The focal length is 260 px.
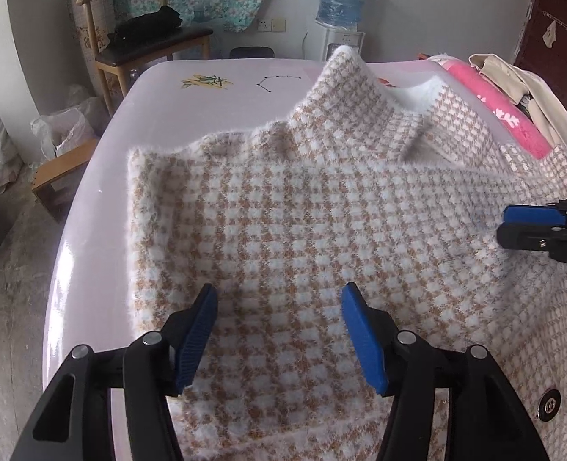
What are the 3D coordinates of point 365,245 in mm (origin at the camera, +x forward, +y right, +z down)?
(150, 49, 9)

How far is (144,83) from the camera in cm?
28.5

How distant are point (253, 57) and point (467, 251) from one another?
127.6 centimetres

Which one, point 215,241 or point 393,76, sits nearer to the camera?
point 215,241

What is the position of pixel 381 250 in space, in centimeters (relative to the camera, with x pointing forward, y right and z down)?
(14.9, 5.9, 1.2)

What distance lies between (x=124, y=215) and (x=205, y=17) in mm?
1420

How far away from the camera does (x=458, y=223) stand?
0.533 feet

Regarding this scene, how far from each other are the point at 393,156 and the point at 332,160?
0.058 metres

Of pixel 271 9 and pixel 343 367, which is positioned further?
pixel 271 9

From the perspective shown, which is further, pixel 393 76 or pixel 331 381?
pixel 393 76

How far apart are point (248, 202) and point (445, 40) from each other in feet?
7.238

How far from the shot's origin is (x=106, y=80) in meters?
0.759

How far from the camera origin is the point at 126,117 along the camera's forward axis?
0.770 feet

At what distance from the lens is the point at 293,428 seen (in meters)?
0.087

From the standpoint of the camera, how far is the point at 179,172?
15.0 centimetres

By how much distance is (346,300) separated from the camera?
109 mm

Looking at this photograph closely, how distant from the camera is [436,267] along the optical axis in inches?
5.64
